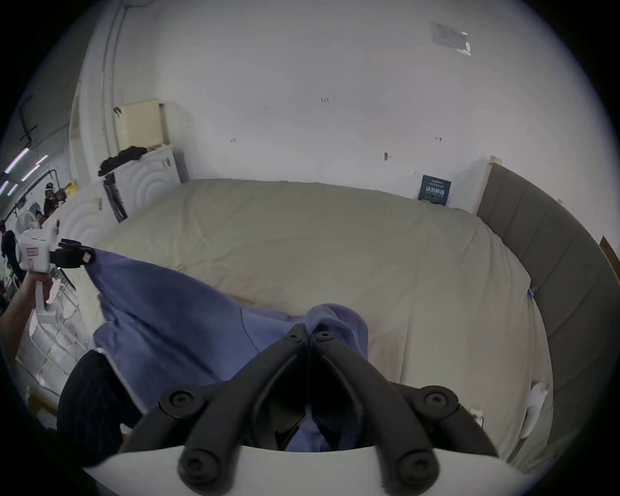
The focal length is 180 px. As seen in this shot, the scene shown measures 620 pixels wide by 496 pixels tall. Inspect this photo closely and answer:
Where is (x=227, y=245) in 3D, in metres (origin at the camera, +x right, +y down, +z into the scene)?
(-0.252, -0.008, 0.523)

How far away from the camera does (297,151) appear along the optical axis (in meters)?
0.988

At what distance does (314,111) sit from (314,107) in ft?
0.075

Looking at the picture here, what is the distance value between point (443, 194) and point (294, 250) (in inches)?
36.46

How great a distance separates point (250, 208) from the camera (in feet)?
2.379

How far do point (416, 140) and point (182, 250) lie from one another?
1143 mm

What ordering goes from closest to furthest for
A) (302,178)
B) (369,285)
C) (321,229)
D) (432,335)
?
(432,335), (369,285), (321,229), (302,178)

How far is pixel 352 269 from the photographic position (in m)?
0.442

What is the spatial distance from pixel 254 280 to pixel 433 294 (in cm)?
43.0

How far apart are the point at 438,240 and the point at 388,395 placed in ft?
2.072

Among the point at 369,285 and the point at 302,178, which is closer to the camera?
the point at 369,285

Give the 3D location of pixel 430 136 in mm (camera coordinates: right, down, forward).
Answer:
(618, -572, 692)

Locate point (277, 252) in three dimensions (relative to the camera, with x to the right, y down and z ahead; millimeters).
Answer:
(-88, 12, 496)

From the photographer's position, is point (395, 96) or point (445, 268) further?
point (395, 96)

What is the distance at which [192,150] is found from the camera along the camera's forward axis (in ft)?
3.925

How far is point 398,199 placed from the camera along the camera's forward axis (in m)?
0.817

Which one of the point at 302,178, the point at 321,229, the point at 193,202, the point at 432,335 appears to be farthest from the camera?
the point at 302,178

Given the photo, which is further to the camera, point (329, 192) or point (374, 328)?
point (329, 192)

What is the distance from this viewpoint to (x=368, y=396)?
46 mm

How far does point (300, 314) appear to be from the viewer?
0.349 metres

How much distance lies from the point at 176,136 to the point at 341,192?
156.1 centimetres

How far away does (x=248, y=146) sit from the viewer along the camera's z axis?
41.52 inches

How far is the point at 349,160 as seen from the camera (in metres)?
0.930
